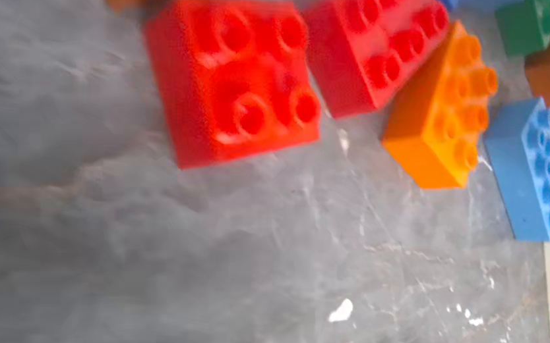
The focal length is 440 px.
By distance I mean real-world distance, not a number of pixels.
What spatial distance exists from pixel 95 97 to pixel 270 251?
0.057 m

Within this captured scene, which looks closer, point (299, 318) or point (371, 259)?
point (299, 318)

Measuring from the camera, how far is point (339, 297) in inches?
5.69

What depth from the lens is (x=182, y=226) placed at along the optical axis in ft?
0.370

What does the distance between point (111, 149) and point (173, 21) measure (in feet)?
0.095

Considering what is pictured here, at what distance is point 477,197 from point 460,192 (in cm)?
1.6

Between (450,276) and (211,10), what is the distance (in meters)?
0.147

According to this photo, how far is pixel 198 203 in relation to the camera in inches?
4.58

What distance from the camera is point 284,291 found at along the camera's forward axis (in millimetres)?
130

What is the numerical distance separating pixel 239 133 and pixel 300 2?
62 mm

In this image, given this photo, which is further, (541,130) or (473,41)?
(541,130)

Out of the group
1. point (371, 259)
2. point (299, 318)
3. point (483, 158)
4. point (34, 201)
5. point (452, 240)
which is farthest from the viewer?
point (483, 158)

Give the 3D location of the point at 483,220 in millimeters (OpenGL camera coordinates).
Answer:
(104, -23, -209)

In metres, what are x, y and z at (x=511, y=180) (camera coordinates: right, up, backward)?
(0.120, -0.004, -0.213)

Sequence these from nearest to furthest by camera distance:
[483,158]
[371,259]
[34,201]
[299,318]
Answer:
[34,201], [299,318], [371,259], [483,158]

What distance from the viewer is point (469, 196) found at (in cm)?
20.2

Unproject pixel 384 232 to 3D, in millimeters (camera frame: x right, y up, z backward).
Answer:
(41, -22, -161)

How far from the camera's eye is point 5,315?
89mm

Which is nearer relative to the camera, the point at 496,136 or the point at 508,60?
the point at 496,136

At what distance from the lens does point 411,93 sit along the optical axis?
16.3 cm

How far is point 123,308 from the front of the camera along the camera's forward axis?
0.102 m

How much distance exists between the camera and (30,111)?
0.317 feet
